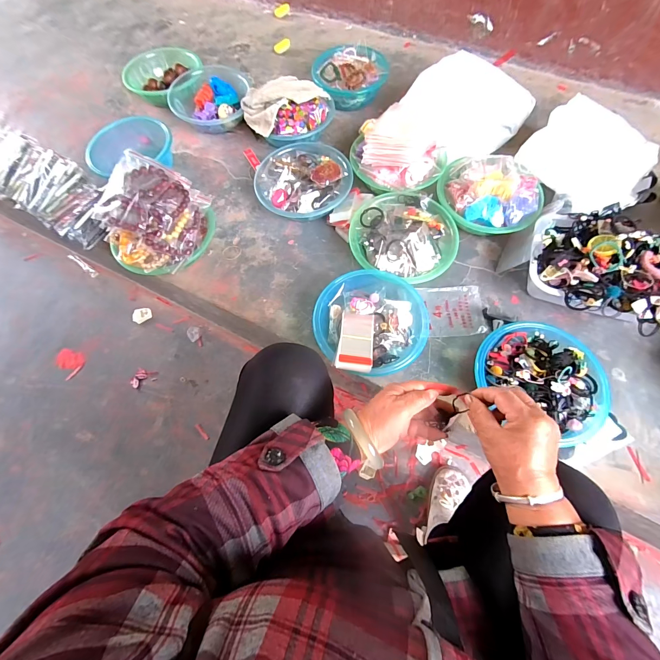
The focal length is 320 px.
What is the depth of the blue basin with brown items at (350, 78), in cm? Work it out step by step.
Edge pixels: (311, 75), (388, 75)
Real span ≈ 23.7 cm
Apparent span = 388 − 311 = 77 px
Depth = focal length × real span ÷ apparent span = 320 × 23.7 ÷ 77 = 98.5 cm
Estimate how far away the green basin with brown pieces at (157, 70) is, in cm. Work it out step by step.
Edge pixels: (183, 48), (140, 97)
Real span ≈ 20.7 cm
Apparent span = √((183 − 140)² + (97 − 48)²) = 65 px
Depth = focal length × real span ÷ apparent span = 320 × 20.7 ÷ 65 = 101.9 cm
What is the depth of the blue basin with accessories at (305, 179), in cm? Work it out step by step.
Edge pixels: (253, 180), (353, 180)
Real span ≈ 25.6 cm
Apparent span = 353 − 253 = 100 px
Depth = focal length × real span ÷ apparent span = 320 × 25.6 ÷ 100 = 81.9 cm
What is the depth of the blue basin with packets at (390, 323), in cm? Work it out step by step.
Edge pixels: (312, 323), (430, 323)
Real span ≈ 24.6 cm
Apparent span = 430 − 312 = 118 px
Depth = focal length × real span ÷ apparent span = 320 × 24.6 ÷ 118 = 66.7 cm
